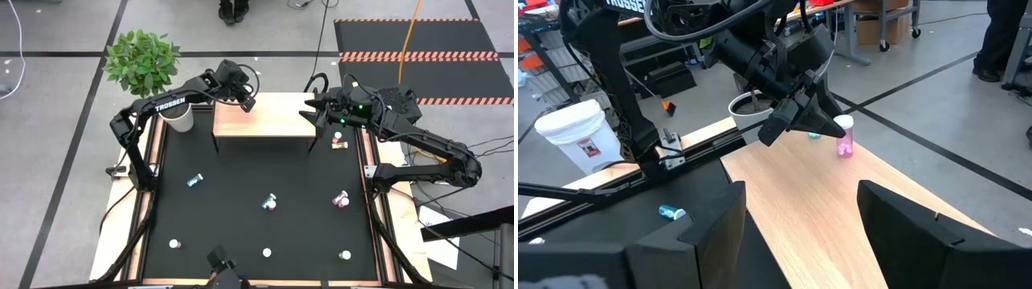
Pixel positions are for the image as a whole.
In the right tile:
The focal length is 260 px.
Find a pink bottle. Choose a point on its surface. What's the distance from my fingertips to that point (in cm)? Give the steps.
Where the fingertips would meet: pixel (800, 190), depth ≈ 10.9 cm
Pink bottle: pixel (844, 140), depth ≈ 37.2 cm
Forward = object depth - fingertip depth = 37.2 - 10.9 = 26.3 cm
Right of the fingertips ≈ 8.7 cm
Down from the fingertips ≈ -2.6 cm
Total distance = √(forward² + right² + down²) = √(26.3² + 8.7² + (-2.6)²) = 27.8 cm
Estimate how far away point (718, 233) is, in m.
0.070
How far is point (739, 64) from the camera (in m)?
0.329
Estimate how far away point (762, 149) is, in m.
0.445
